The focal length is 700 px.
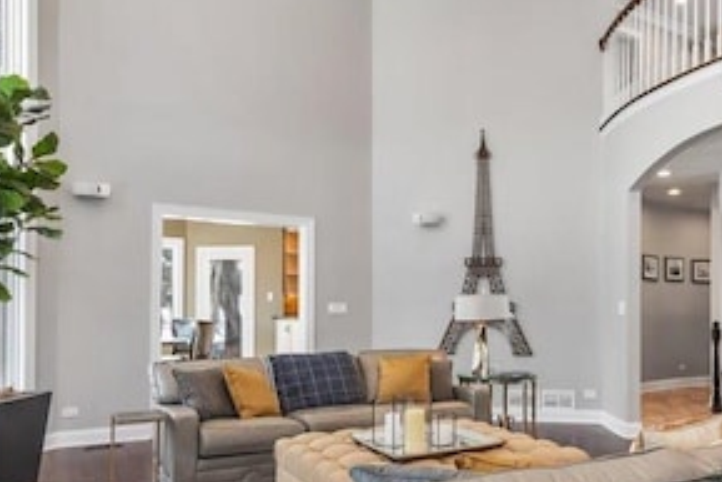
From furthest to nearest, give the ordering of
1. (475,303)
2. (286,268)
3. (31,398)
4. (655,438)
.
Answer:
1. (286,268)
2. (475,303)
3. (31,398)
4. (655,438)

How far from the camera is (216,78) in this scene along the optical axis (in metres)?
6.93

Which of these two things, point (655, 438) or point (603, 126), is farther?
point (603, 126)

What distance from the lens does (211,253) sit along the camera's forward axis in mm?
9597

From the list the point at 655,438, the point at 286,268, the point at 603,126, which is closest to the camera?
the point at 655,438

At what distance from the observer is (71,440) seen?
5.99 metres

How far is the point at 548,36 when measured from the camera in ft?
23.3

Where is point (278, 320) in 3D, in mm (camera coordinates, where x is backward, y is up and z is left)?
(-9052, -1048, 981)

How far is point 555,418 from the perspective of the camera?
6.56m

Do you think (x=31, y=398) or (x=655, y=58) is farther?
(x=655, y=58)

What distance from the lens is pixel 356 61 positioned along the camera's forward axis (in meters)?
7.62

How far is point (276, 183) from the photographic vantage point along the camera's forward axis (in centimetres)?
711

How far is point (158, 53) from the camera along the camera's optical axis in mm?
6686

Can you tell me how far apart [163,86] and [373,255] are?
2.52 m

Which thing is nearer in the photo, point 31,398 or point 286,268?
point 31,398

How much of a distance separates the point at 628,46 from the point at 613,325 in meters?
2.70

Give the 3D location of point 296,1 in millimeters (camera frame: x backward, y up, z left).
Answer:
(-7375, 2345, 571)

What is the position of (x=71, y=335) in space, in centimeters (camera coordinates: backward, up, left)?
(-611, -81, 231)

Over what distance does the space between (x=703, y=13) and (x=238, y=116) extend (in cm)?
429

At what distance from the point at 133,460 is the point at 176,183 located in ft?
8.19

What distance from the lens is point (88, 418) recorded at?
20.1 feet

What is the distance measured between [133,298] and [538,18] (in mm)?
4729

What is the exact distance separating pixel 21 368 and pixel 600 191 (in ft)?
17.2
